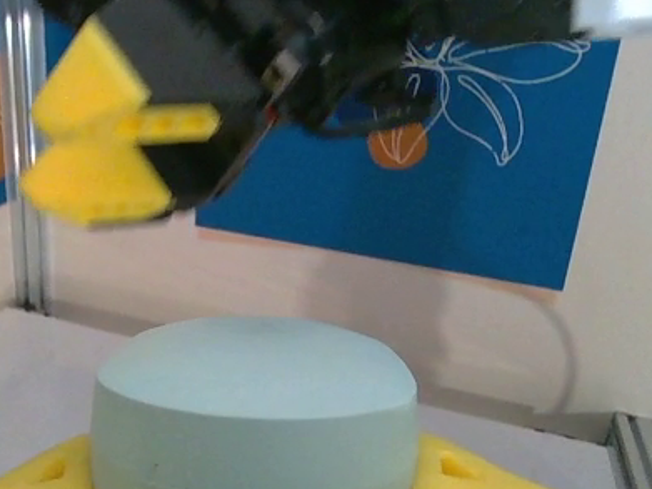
<question>Am I right that the case at (249,479) is closer to the camera than the frame post at (22,87), or not? True or false?</question>
<answer>true</answer>
<question>Tell me if the spot at (362,444) is nearer to the camera than 3.3 cm. True or false?</question>
<answer>false</answer>
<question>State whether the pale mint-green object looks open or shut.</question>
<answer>It looks shut.</answer>
<question>Check which of the spot at (612,55) and the spot at (174,257) is farther from the camera.</question>
<answer>the spot at (174,257)</answer>
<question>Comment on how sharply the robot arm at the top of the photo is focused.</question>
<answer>The arm at the top looks blurry.</answer>
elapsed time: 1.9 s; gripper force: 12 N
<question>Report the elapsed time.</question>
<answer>1.9 s</answer>
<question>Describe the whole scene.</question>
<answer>A rounded, pale mint-green object sits in the foreground between yellow gripper fingers, above a light-coloured surface. A black robot arm with yellow fingers reaches in from the top. Behind it, a blue picture with white line drawing and an orange circle hangs on a pale wall, with metal posts at the edges.</answer>
<question>distance from the frame post at (22,87) to the case at (249,479)? Roughly is fine.</question>
<answer>82 cm</answer>
